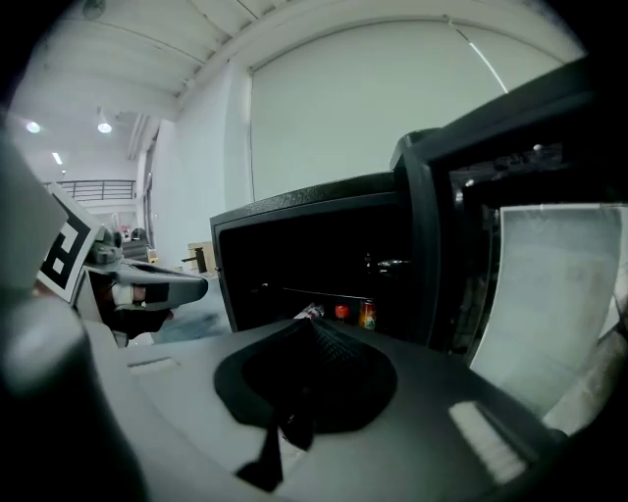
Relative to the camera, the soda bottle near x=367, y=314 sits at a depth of 40.5 cm.
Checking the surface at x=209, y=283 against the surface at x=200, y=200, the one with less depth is the surface at x=209, y=283.
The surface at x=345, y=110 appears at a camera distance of 63.5 cm.
